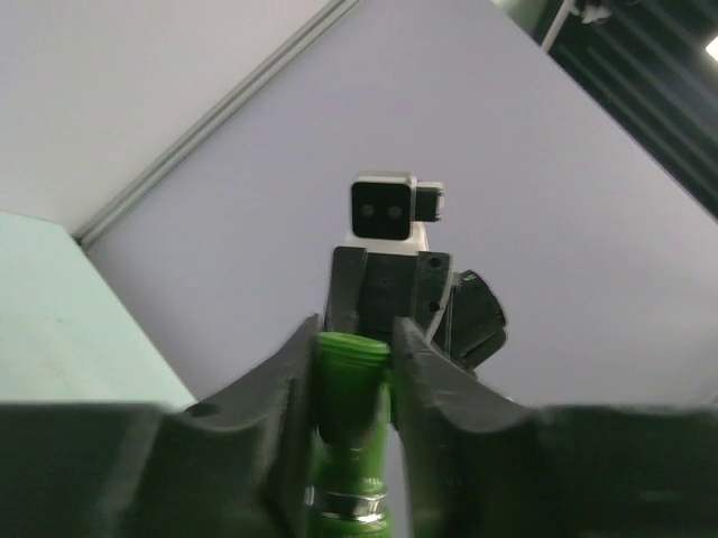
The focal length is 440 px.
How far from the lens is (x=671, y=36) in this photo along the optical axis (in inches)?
83.30

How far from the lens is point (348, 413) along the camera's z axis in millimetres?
128

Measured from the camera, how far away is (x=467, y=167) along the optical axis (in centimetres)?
85.3

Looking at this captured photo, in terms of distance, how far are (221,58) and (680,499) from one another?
3.000ft

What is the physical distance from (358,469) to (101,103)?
0.773 m

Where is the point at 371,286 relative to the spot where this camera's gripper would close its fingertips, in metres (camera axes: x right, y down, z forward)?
(0.007, -0.009, 0.117)

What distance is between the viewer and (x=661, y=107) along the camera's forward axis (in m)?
2.364

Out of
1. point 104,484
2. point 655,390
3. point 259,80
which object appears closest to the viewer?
point 104,484

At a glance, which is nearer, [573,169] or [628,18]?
[573,169]

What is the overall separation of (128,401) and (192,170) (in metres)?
0.482

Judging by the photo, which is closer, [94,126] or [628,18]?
[94,126]

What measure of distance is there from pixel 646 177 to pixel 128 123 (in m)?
0.952

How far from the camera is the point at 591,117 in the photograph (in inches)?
32.97

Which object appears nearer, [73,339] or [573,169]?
[73,339]

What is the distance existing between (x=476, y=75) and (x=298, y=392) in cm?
90.6

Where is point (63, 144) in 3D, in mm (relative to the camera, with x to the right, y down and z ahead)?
(-484, -208, 701)

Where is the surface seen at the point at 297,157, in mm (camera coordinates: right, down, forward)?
(-132, -233, 887)

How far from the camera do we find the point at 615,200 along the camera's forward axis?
2.687 ft

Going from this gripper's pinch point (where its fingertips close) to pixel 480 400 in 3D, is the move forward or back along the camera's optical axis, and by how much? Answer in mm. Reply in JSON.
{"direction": "back", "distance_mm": 64}

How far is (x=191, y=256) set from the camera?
0.889m

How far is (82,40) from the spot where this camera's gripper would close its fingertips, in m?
0.675

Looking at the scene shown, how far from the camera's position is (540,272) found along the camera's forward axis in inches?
32.43

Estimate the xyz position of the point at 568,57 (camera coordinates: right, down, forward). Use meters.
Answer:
(1.178, -1.233, 2.491)

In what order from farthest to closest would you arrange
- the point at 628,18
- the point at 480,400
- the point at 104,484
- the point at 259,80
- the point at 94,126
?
the point at 628,18, the point at 259,80, the point at 94,126, the point at 480,400, the point at 104,484

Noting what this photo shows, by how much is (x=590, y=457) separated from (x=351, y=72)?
95.4 cm

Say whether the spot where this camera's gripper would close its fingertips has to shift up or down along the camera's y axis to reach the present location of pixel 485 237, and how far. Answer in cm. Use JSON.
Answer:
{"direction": "up", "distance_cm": 8.5}

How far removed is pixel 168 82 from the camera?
29.72 inches
